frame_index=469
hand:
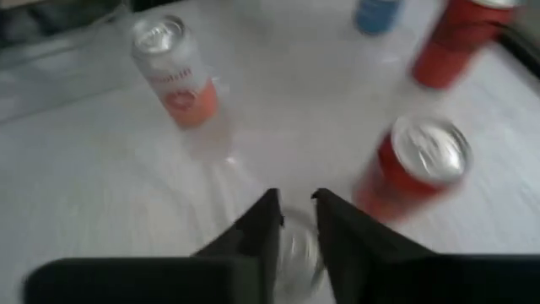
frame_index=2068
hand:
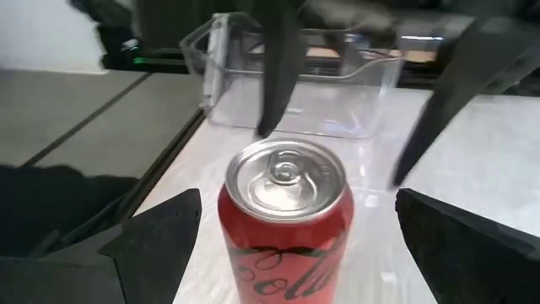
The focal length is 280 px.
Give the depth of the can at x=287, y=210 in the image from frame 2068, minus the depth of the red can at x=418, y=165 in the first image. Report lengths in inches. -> -3.5 in.
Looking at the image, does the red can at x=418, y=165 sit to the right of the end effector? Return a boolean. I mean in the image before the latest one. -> True
